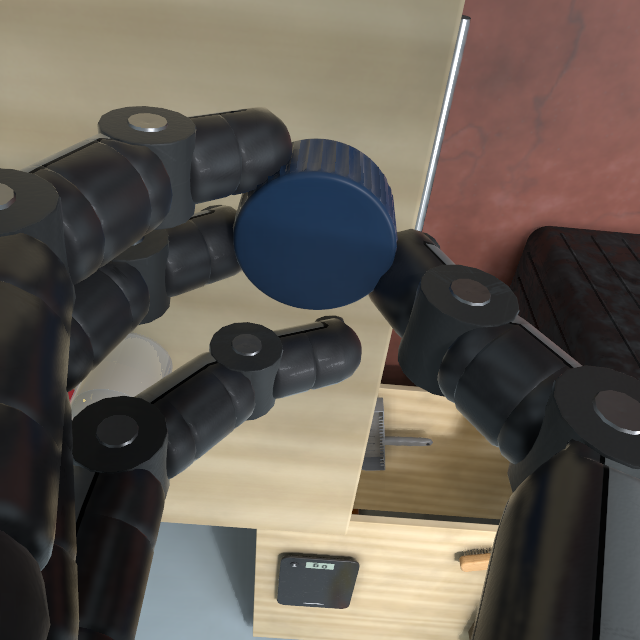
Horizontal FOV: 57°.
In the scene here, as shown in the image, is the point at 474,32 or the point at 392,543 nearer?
the point at 474,32

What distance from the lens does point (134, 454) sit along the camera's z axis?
0.10m

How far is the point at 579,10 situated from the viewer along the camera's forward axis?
105.3 cm

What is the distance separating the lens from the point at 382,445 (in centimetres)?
155.7

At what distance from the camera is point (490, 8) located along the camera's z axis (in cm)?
105.5

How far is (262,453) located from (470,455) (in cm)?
131.3

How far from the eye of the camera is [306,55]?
269mm

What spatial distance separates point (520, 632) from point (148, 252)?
8.5 cm

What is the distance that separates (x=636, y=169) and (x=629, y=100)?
6.20 inches

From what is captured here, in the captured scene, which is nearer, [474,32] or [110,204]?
[110,204]

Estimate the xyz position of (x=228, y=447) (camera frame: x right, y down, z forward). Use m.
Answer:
(-0.071, 0.099, 0.452)

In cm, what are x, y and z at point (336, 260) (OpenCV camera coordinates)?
(0.3, -1.2, 12.2)

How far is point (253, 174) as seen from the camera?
0.11 metres

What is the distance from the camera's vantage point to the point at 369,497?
70.57 inches

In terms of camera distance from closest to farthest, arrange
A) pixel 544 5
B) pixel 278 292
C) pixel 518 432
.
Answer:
pixel 518 432 → pixel 278 292 → pixel 544 5

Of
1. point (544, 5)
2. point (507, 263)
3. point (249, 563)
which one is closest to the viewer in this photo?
point (544, 5)

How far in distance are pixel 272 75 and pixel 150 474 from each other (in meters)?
0.22

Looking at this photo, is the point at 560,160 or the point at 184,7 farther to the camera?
the point at 560,160

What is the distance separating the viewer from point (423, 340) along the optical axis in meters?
0.11

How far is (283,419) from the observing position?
1.409ft

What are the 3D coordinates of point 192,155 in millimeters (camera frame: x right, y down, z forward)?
(-22, -28, 101)

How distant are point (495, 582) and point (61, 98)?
0.960 ft

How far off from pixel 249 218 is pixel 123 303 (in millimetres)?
30
